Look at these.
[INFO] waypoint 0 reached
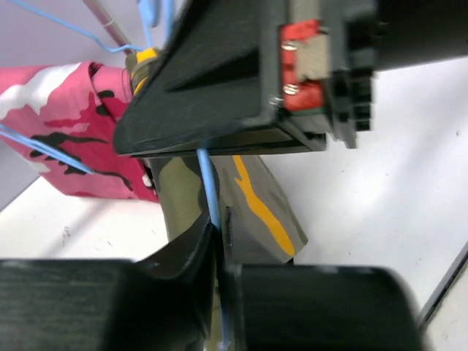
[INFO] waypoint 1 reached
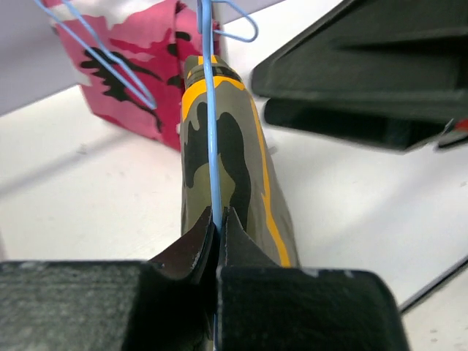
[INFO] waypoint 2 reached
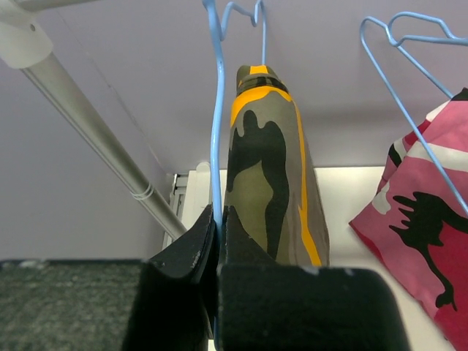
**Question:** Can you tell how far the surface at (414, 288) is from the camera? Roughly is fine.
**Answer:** Roughly 40 centimetres

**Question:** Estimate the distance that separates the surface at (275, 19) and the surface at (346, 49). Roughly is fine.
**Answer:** Roughly 10 centimetres

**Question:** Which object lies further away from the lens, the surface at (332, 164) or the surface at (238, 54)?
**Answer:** The surface at (332, 164)

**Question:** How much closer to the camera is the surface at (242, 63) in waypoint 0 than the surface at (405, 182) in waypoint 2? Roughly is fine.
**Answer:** 25 centimetres

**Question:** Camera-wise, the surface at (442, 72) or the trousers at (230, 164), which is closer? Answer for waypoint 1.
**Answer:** The surface at (442, 72)

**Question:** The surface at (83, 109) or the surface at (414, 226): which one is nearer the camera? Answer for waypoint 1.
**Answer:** The surface at (414, 226)

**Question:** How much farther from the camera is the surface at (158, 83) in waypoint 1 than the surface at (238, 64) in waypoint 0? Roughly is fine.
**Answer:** 35 centimetres

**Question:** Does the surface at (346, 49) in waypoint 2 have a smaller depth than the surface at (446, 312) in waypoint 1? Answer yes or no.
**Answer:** Yes

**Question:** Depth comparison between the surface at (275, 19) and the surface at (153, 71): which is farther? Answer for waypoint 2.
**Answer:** The surface at (153, 71)

